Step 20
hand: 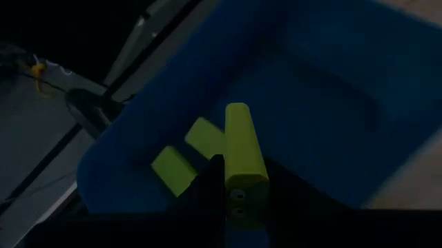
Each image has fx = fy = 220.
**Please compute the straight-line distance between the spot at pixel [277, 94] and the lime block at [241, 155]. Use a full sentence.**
A straight line from the spot at pixel [277, 94] to the lime block at [241, 155] would be 10.9 cm long.

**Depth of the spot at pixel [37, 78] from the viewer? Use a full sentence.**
The spot at pixel [37, 78] lies at roughly 182.9 cm from the camera.

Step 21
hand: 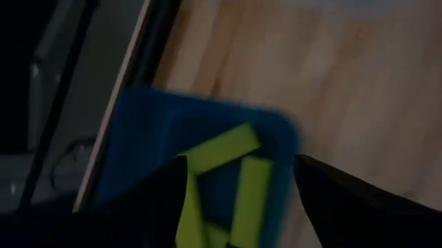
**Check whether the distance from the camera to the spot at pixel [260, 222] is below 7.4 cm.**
Nope

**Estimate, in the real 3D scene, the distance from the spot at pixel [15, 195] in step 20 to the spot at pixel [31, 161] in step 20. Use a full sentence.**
The straight-line distance between the spot at pixel [15, 195] in step 20 and the spot at pixel [31, 161] in step 20 is 26.6 cm.

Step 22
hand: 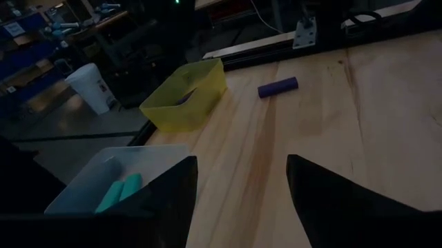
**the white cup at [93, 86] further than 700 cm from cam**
Nope

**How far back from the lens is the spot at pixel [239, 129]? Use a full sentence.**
The photo places the spot at pixel [239, 129] at a depth of 39.6 cm.

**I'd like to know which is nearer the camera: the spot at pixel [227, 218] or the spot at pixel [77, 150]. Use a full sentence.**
For the spot at pixel [227, 218] versus the spot at pixel [77, 150], closer to the camera is the spot at pixel [227, 218].

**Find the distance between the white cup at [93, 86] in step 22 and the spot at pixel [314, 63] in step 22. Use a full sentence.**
The segment joining the white cup at [93, 86] in step 22 and the spot at pixel [314, 63] in step 22 has a length of 325.8 cm.

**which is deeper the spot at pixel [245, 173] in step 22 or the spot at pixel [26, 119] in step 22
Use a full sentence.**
As for the spot at pixel [245, 173] in step 22 and the spot at pixel [26, 119] in step 22, the farther away is the spot at pixel [26, 119] in step 22.

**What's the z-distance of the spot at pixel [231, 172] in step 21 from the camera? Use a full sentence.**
By my estimate, the spot at pixel [231, 172] in step 21 is 20.2 cm from the camera.

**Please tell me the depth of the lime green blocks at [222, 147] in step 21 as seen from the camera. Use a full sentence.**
The lime green blocks at [222, 147] in step 21 lies at roughly 18.1 cm from the camera.

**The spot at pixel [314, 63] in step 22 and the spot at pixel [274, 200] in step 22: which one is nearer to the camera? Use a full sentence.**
Of the two, the spot at pixel [314, 63] in step 22 and the spot at pixel [274, 200] in step 22, the one nearest the camera is the spot at pixel [274, 200] in step 22.

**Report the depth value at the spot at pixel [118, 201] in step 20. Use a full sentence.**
The range from the camera to the spot at pixel [118, 201] in step 20 is 17.5 cm.

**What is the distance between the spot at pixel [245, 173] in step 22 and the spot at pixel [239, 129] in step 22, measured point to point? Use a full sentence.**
distance from the spot at pixel [245, 173] in step 22 to the spot at pixel [239, 129] in step 22 is roughly 10.2 cm

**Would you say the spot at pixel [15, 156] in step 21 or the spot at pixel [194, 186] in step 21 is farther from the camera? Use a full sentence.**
Of the two, the spot at pixel [15, 156] in step 21 and the spot at pixel [194, 186] in step 21, the farther is the spot at pixel [15, 156] in step 21.

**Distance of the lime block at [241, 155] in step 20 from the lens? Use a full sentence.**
By my estimate, the lime block at [241, 155] in step 20 is 8.7 cm from the camera.

